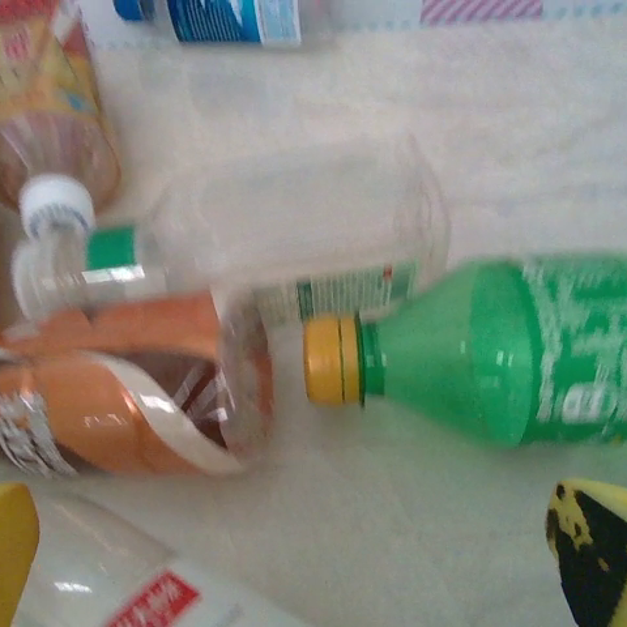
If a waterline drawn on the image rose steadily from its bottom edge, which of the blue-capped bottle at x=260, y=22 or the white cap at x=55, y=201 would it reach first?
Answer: the white cap
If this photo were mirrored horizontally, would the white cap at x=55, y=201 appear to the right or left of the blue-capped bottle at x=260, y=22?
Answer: right
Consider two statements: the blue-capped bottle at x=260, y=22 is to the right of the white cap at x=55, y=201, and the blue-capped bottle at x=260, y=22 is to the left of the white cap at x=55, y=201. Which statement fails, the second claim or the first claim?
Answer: the second claim
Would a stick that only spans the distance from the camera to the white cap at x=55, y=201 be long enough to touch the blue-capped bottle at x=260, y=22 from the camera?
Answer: no
